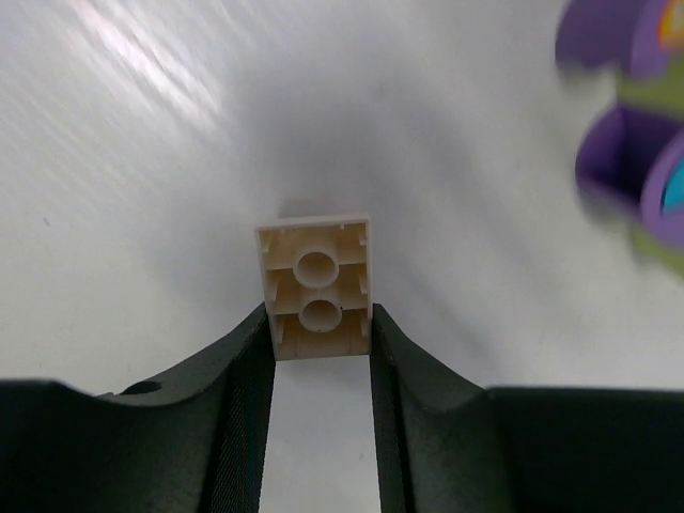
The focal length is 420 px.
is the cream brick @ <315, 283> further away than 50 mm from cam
yep

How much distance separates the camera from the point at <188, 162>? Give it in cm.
~12.3 cm

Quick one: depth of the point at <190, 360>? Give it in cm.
~9.3 cm

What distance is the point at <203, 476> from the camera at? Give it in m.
~0.067 m

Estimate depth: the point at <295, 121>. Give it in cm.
~12.0 cm

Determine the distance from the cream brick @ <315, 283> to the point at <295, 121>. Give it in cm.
~4.7 cm

